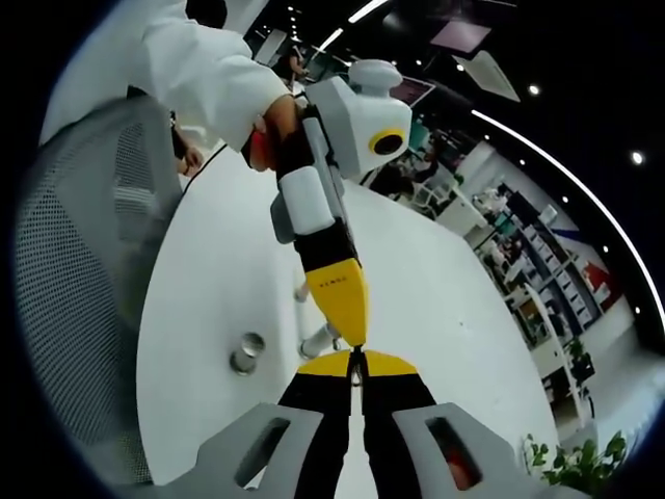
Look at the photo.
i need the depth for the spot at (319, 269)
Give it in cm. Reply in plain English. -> Roughly 10.4 cm from the viewpoint.
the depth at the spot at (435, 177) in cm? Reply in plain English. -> Close to 239.3 cm.
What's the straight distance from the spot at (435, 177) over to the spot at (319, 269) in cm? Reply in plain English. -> Just about 270.2 cm.
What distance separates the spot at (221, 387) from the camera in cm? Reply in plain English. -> I'd say 15.1 cm.
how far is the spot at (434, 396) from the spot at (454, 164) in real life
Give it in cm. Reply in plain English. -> That's roughly 623.4 cm.
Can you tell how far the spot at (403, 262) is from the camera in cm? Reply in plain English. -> The depth is 49.6 cm.
